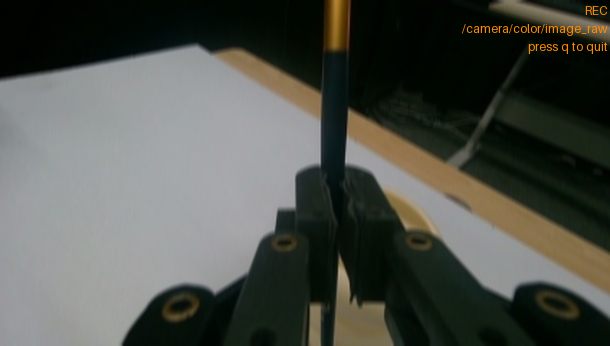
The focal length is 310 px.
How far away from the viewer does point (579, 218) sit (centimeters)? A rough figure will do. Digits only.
146
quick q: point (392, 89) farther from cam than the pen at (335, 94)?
yes
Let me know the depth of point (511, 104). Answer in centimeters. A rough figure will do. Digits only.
148
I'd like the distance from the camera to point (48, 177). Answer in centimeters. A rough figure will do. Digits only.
31
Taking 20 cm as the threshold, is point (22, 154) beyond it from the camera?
yes
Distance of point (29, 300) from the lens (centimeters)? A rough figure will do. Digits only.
23
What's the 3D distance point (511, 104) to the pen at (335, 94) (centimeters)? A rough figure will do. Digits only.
172
